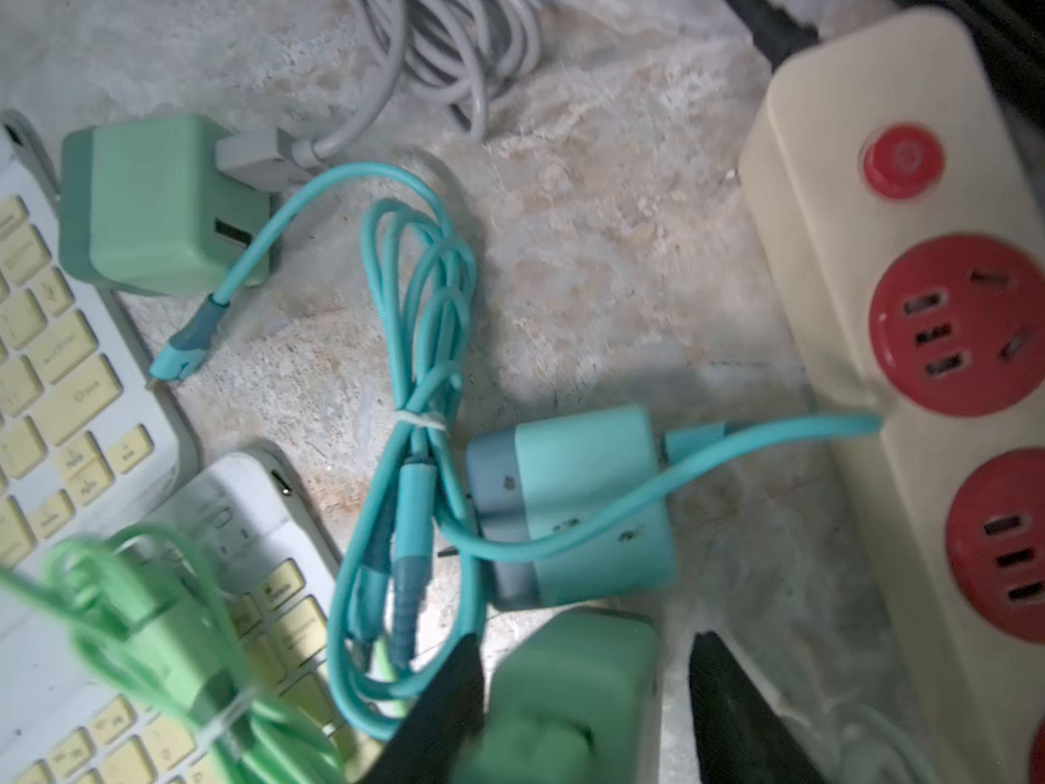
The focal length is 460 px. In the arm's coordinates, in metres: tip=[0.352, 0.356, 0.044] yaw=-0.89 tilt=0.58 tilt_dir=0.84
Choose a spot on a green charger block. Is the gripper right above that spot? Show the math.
Green charger block: at (160, 219)
Going straight down, the gripper lands at: (594, 606)
Error right in the image ≈ -0.115 m
Error up in the image ≈ 0.096 m
Image right, in the arm's axes = (cos(yaw), sin(yaw)) = (cos(-0.89), sin(-0.89)) = (0.629, -0.777)
Image up, in the arm's axes = (-sin(yaw), cos(yaw)) = (0.777, 0.629)
Move = error right * image right + error up * image up = -0.115 * (0.629, -0.777) + 0.096 * (0.777, 0.629) = (0.002, 0.150) m
Goal = tip + move = (0.352, 0.356) + (0.002, 0.150) = (0.354, 0.506) m
Distance to move = sqrt(0.002^2 + 0.150^2) = 0.150 m
Lined up (within 0.02 m)? 0.150 >= 0.02, so no
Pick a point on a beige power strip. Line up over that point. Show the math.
Beige power strip: at (884, 93)
Going straight down, the gripper lands at: (594, 606)
Error right in the image ≈ 0.067 m
Error up in the image ≈ 0.116 m
Image right, in the arm's axes = (cos(yaw), sin(yaw)) = (cos(-0.89), sin(-0.89)) = (0.629, -0.777)
Image up, in the arm's axes = (-sin(yaw), cos(yaw)) = (0.777, 0.629)
Move = error right * image right + error up * image up = 0.067 * (0.629, -0.777) + 0.116 * (0.777, 0.629) = (0.132, 0.021) m
Goal = tip + move = (0.352, 0.356) + (0.132, 0.021) = (0.484, 0.377) m
Distance to move = sqrt(0.132^2 + 0.021^2) = 0.134 m
Already lined up (within 0.02 m)? 0.134 >= 0.02, so no
